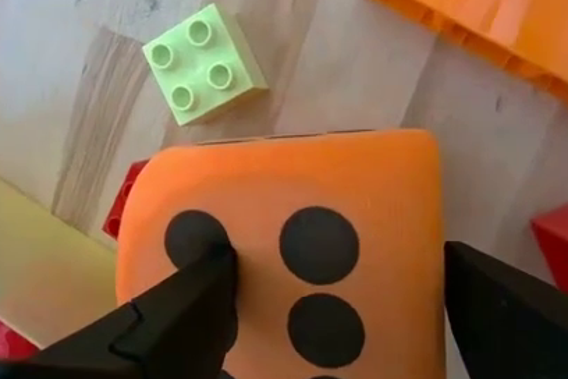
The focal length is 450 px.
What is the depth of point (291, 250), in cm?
9.3
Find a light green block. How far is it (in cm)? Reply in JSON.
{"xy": [205, 68], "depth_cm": 13.7}
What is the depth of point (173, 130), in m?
0.163
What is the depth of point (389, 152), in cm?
9.1
